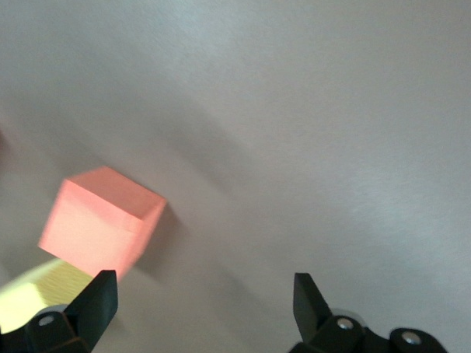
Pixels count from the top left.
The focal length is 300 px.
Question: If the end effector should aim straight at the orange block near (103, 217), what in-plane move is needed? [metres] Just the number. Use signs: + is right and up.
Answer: -0.076, +0.027

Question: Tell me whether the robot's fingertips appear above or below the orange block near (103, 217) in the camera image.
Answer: below

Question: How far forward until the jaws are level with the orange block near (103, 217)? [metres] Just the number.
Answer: 0.052

